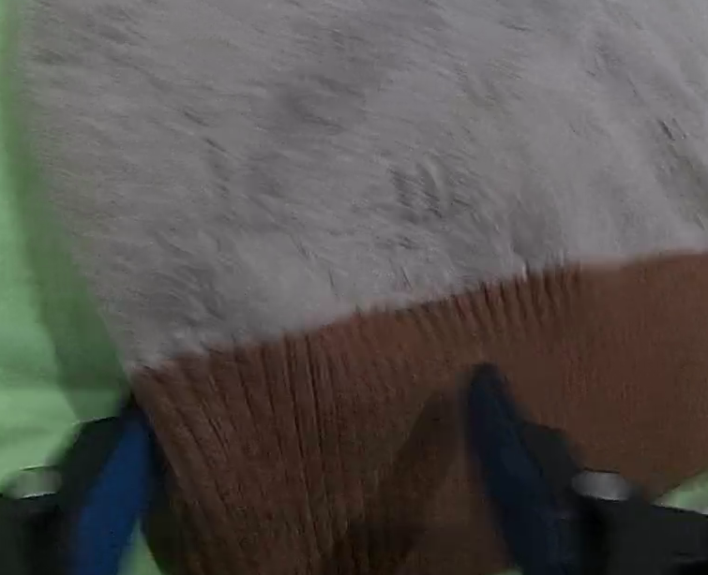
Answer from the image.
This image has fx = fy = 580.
What's the z-distance of the point at (x=22, y=199) from the camera?
A. 21.8 cm
B. 11.0 cm
B
From the camera, how far is the point at (x=573, y=495)?
A. 32.0 cm
B. 4.1 cm
C. 16.1 cm
D. 8.1 cm
D
In this image, which is closer: the point at (x=77, y=459) or the point at (x=426, y=398)?
A. the point at (x=426, y=398)
B. the point at (x=77, y=459)
B
Is the point at (x=554, y=548) less than 4 cm out from the lens?
A. No
B. Yes
A
From the camera, how far is the point at (x=501, y=479)?
A. 9.9 cm
B. 5.9 cm
A
Estimate the distance from the camera to the point at (x=109, y=216).
A. 6.3 cm
B. 11.6 cm
B
